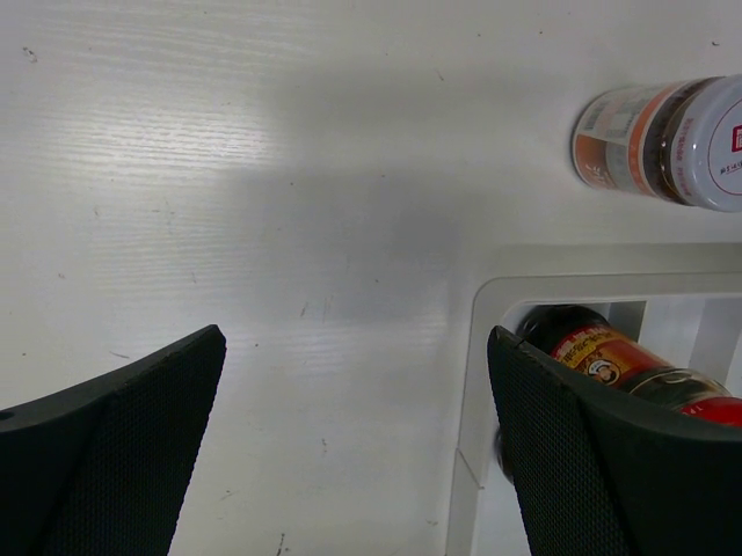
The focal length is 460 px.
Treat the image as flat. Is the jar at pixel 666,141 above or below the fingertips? above
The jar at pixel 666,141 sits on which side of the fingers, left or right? right
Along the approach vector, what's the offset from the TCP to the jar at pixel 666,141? ~10.4 cm
